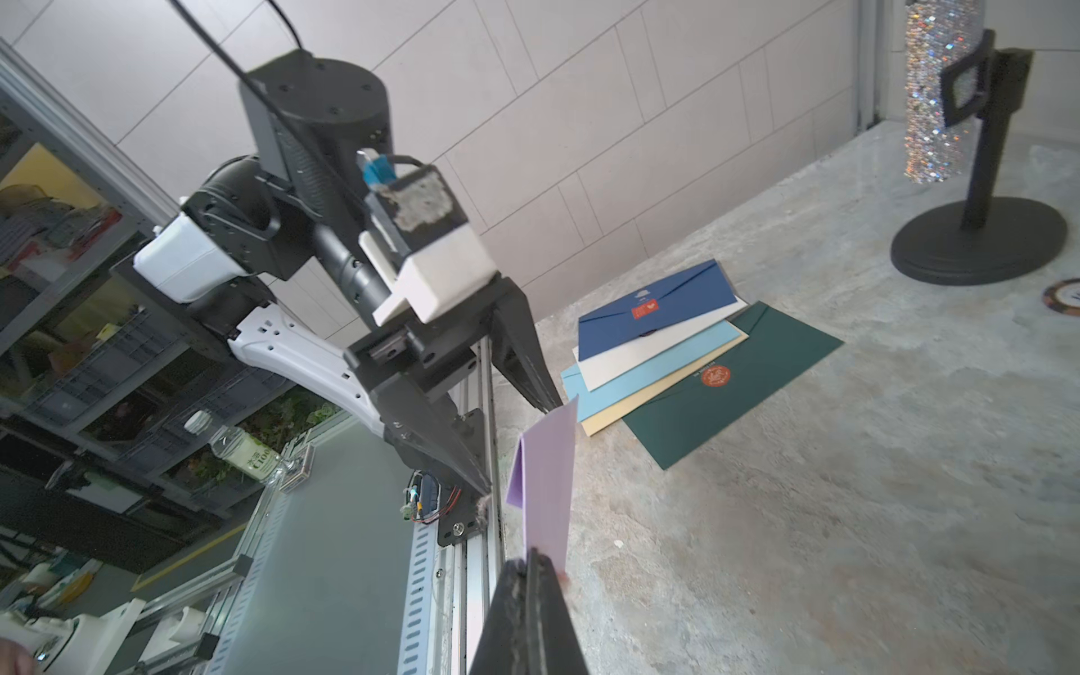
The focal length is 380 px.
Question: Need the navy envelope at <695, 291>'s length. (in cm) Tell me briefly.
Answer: Around 22.5 cm long.

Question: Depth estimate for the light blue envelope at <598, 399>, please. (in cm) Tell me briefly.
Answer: Close to 51.7 cm.

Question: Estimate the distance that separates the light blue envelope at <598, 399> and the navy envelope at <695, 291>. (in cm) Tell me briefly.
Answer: Approximately 20.5 cm.

